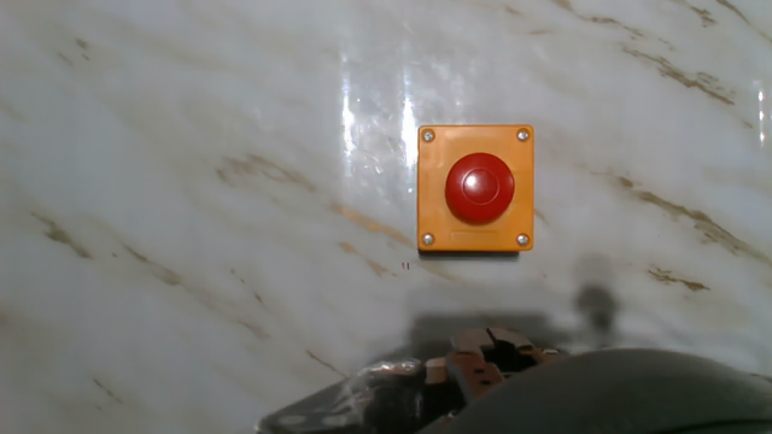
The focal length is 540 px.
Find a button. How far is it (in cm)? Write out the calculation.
Pixel: (480, 180)
Opposite edges: (479, 153), (479, 223)
Size in the image = 223 - 153 = 70 px
Actual size ~ 4.1 cm
Distance from the camera = focal length * actual size / size in the image = 540 * 4.1 / 70 = 31.6 cm
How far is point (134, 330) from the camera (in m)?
0.414
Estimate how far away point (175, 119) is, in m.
0.412
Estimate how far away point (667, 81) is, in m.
0.398
